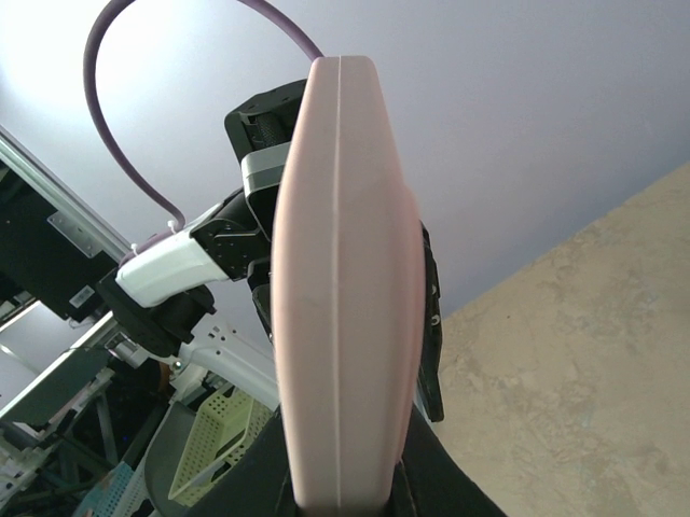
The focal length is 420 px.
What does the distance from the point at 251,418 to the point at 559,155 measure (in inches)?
29.17

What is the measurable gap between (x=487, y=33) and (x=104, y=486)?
1649 millimetres

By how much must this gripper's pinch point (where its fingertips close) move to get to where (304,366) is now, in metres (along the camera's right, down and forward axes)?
(-0.005, -0.020, -0.047)

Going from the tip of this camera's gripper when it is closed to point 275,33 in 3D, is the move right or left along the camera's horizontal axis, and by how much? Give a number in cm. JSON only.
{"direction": "left", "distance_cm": 10.8}

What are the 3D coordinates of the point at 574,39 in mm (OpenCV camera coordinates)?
(344, -327, 628)

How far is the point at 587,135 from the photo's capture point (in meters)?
0.682

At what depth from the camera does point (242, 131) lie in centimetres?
27.5

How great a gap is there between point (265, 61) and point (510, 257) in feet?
1.778

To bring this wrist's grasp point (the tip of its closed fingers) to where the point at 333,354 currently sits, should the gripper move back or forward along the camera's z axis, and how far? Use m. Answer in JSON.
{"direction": "back", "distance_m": 0.047}

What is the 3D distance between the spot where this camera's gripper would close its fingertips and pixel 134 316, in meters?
0.445

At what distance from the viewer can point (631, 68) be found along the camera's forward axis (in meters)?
0.639

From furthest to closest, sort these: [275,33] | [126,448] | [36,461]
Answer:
1. [126,448]
2. [36,461]
3. [275,33]

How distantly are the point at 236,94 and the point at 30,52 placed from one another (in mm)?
335

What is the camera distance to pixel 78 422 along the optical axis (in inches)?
120.63

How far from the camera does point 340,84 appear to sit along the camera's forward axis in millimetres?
71

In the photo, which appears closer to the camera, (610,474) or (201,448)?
(610,474)

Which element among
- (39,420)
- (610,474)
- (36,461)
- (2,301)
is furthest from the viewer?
(2,301)

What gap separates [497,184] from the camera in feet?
2.377

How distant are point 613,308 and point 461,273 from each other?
0.291 m

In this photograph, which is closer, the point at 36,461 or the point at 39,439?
the point at 36,461

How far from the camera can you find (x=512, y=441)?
49.4 cm

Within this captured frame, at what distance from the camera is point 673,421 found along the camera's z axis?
392 mm

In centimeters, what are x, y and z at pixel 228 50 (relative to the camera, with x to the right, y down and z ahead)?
(-18.4, -32.4, 65.7)

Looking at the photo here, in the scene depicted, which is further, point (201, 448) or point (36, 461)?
point (36, 461)

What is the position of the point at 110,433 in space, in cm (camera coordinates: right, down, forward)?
(-177.0, 133.8, 314.9)

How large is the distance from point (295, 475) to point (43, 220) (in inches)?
39.06

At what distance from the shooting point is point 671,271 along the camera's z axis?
51.7cm
